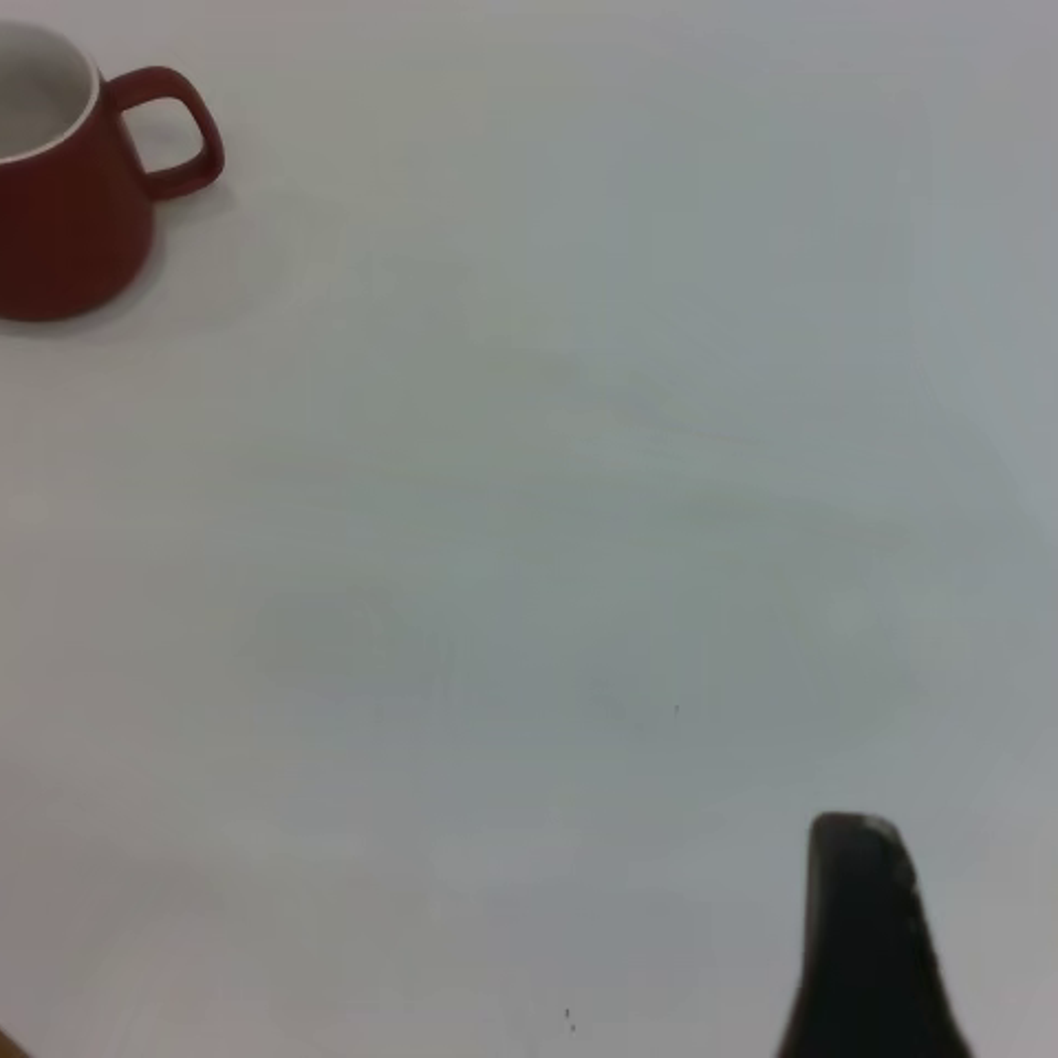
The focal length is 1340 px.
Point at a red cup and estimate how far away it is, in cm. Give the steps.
Pixel: (36, 170)
Edges: (73, 45), (73, 316)
Size in pixels = 316 - 45 = 271 px
Physical size ~ 10.4 cm
Distance from the camera = focal length * physical size / size in pixels = 1340 * 10.4 / 271 = 51.4 cm
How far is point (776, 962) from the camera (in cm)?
45.3
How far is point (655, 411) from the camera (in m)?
0.56
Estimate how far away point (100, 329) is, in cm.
55.6
